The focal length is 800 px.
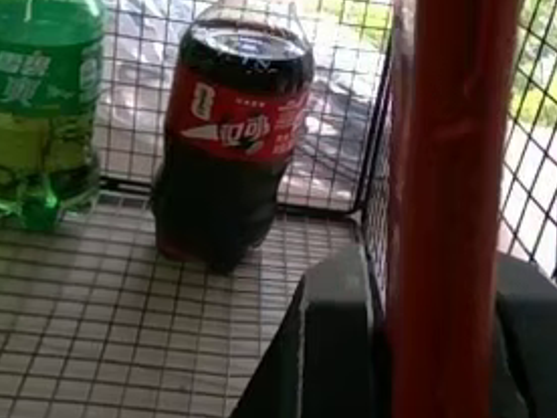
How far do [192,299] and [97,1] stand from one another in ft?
0.447

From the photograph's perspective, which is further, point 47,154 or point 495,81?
point 47,154

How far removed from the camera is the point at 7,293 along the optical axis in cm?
33.9

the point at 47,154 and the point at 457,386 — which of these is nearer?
the point at 457,386

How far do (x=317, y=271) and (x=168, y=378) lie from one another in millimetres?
243

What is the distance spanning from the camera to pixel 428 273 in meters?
0.055

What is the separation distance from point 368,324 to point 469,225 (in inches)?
0.79

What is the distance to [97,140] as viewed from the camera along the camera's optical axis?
1.417ft

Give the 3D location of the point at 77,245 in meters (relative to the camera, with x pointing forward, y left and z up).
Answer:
(0.379, 0.094, -0.017)

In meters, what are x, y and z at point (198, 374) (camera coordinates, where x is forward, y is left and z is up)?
(0.316, 0.031, -0.065)

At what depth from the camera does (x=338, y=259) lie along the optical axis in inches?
3.25

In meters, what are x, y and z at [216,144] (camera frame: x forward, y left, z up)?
(0.338, 0.026, 0.027)

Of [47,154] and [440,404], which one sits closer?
[440,404]

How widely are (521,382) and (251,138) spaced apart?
0.276 metres

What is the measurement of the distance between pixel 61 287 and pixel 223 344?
0.247ft

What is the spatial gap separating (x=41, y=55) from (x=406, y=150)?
302 mm

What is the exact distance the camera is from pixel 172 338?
0.334 metres

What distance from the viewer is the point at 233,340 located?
33.9 centimetres

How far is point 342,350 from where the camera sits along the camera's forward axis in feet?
0.225

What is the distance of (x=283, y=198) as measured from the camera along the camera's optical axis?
429 millimetres

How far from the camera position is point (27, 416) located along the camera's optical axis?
0.282m
